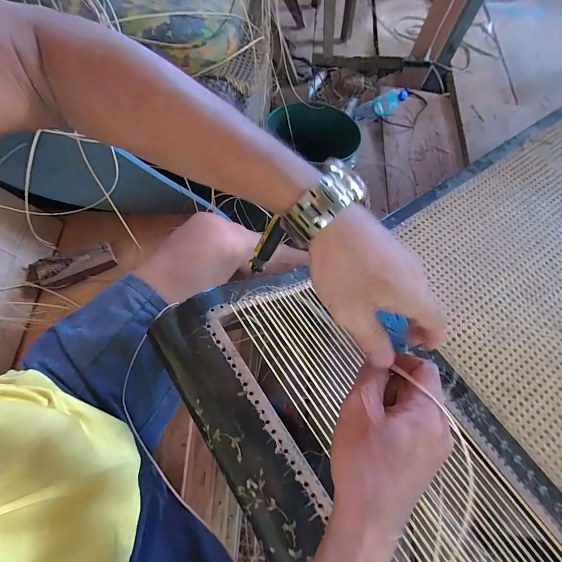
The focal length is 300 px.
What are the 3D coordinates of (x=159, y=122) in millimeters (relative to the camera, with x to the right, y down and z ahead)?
(-79, -103, 194)

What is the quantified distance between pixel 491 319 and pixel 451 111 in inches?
41.06

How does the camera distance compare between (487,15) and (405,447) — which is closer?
(405,447)

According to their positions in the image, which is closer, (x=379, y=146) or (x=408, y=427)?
(x=408, y=427)

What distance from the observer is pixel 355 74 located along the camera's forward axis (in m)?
1.379

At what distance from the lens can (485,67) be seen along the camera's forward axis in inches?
52.87

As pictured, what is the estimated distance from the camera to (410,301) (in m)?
0.207

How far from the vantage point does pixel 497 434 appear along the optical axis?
1.574 feet

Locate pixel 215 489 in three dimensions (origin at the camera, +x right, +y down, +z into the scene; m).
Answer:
(-0.125, 0.399, 0.571)

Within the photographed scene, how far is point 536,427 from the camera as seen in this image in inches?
19.10

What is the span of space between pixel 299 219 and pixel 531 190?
753mm

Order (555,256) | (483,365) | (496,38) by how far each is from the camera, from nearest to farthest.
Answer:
1. (483,365)
2. (555,256)
3. (496,38)

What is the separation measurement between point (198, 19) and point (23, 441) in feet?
2.179

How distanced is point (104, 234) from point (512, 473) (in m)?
0.847

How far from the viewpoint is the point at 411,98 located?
48.73 inches

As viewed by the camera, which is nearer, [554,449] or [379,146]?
[554,449]

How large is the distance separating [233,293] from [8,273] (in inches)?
16.66

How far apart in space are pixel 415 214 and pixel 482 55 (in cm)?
129.9

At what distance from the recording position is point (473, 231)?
0.627m

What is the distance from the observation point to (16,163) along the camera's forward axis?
18.96 inches

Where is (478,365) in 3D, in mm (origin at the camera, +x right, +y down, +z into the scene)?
(345, 148, 522)

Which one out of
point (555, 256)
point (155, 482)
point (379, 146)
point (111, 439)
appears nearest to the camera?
point (111, 439)

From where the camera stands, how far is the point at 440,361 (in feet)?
1.734
